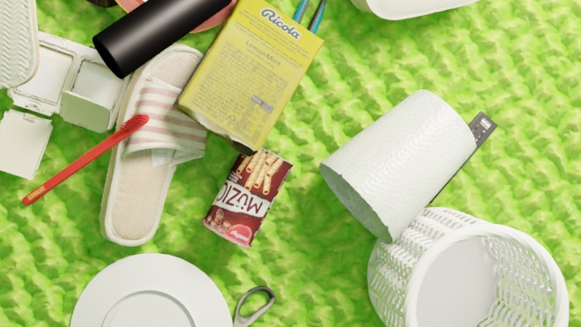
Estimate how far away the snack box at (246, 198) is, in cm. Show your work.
Opposite edges: (269, 151), (224, 238)
Real size across the view ≈ 12.5 cm
Apparent size = √((269 − 224)² + (238 − 151)²) = 98 px
Focal length ≈ 810 px
Depth = focal length × real size ÷ apparent size = 810 × 12.5 ÷ 98 = 103.3 cm
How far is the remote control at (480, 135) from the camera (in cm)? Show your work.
Opposite edges: (495, 122), (429, 201)
Real size across the view ≈ 13.8 cm
Apparent size = √((495 − 429)² + (201 − 122)²) = 103 px
Depth = focal length × real size ÷ apparent size = 810 × 13.8 ÷ 103 = 108.5 cm
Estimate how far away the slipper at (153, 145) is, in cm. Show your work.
Opposite edges: (178, 44), (139, 245)
Real size across the view ≈ 25.5 cm
Apparent size = √((178 − 139)² + (245 − 44)²) = 205 px
Depth = focal length × real size ÷ apparent size = 810 × 25.5 ÷ 205 = 100.8 cm
